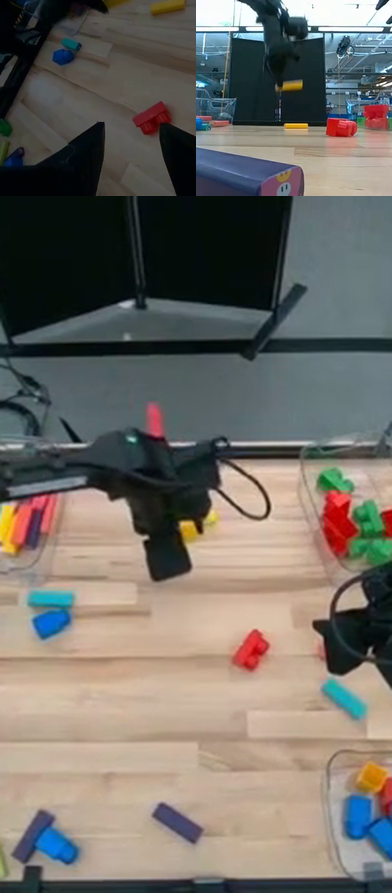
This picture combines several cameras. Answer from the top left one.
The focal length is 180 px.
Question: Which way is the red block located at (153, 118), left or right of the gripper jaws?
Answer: Hmm, right.

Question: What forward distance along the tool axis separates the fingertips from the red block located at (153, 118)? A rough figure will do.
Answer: Looks like 189 millimetres.

